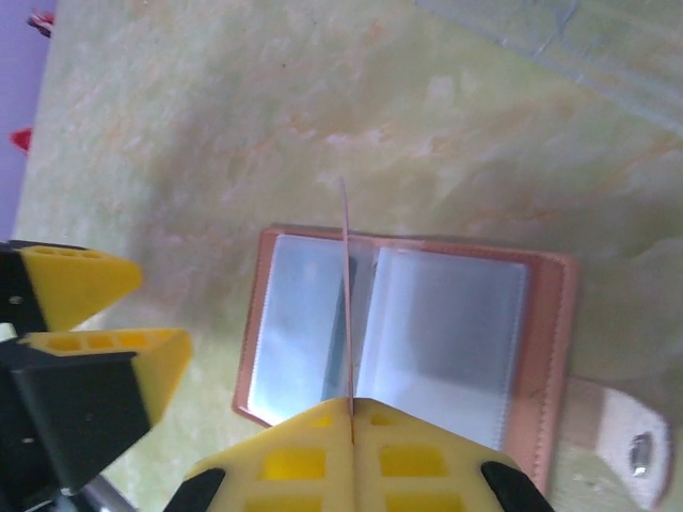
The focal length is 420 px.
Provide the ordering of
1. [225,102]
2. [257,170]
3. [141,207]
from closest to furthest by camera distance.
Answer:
[257,170] < [225,102] < [141,207]

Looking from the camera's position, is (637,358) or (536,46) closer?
(637,358)

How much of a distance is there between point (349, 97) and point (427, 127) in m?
0.052

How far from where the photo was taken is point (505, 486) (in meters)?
0.057

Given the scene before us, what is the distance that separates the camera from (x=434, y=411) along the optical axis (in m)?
0.167

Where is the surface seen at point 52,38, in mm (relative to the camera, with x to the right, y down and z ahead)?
(-390, -291, 549)

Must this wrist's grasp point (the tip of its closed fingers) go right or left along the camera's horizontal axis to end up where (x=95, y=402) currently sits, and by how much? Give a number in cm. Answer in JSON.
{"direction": "left", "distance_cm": 9.3}

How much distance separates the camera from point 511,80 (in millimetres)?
166

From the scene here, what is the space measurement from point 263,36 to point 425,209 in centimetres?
17.5

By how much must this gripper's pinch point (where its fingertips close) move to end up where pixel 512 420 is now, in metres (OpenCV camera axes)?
(0.059, 0.023, 0.057)

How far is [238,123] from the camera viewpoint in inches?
10.77

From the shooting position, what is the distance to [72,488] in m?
0.154

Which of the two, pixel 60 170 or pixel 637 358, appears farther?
pixel 60 170

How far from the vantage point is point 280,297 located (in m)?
0.217

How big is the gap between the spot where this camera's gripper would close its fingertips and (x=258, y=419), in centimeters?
15.0

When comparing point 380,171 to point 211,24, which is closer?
point 380,171

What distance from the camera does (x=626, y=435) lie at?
5.09 inches

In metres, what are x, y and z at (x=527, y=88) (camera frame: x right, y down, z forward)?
(0.072, -0.066, 0.162)

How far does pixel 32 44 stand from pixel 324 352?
0.703 m

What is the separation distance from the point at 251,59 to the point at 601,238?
23.6 cm

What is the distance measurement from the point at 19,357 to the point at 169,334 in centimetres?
5.4

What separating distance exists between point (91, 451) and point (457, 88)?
0.208 metres

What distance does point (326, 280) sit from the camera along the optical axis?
7.86 inches

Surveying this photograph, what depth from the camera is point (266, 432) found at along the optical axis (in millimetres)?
75

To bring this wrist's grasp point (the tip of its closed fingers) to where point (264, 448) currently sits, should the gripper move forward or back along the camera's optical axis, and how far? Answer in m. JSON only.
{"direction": "back", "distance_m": 0.023}

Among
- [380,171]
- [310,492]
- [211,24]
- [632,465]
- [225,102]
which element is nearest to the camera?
[310,492]

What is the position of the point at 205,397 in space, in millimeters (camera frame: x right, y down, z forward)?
(-87, 88, 259)
